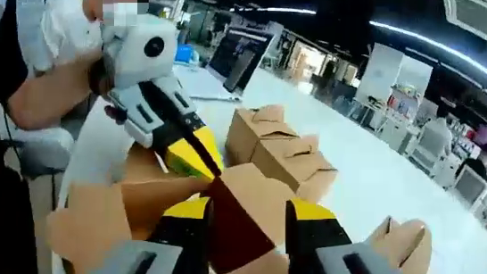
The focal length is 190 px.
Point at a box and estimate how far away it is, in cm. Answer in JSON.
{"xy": [262, 124], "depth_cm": 32.0}
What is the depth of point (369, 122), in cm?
377.8
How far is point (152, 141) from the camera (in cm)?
15.2
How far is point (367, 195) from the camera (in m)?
0.35
